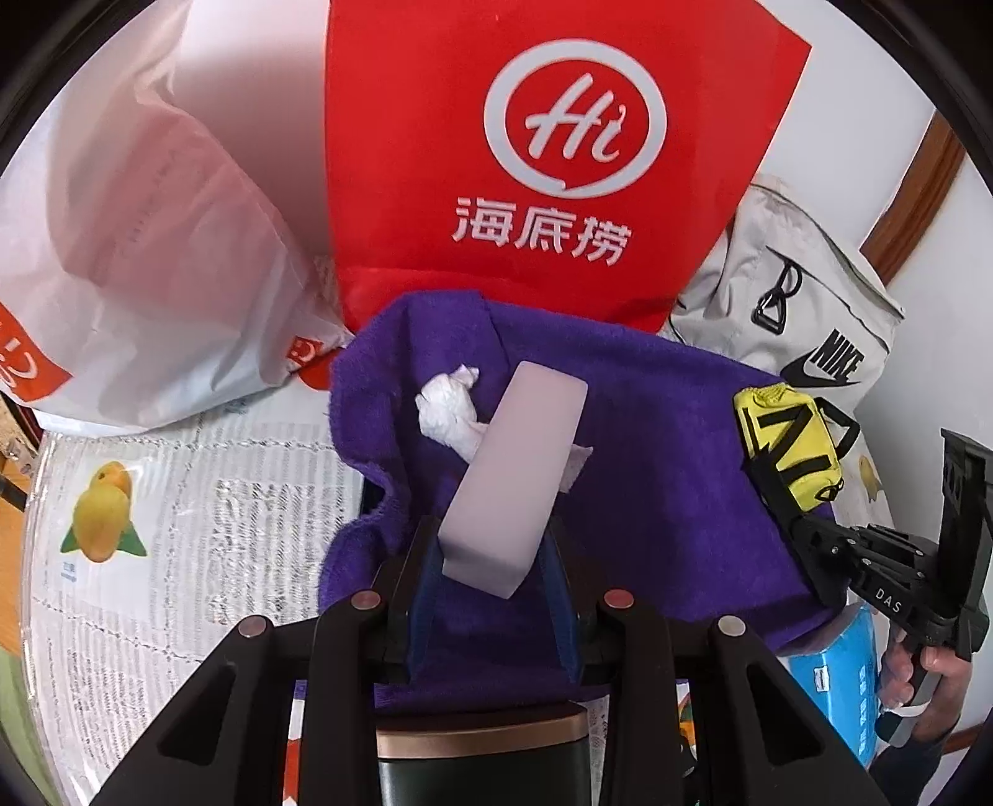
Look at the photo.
### What distance separates the purple towel located at (652, 446) from the camera? Answer in a sentence.
I'd estimate 23.4 centimeters.

### What distance separates the crumpled white tissue located at (447, 410) from the camera? Answer in a sentence.
I'd estimate 19.1 centimeters.

### What distance separates the pale grey foam block located at (515, 472) from the camera? Answer in a sentence.
I'd estimate 11.5 centimeters.

### What distance separates the red shopping bag located at (558, 154) from the camera? Answer in a sentence.
I'd estimate 14.1 centimeters.

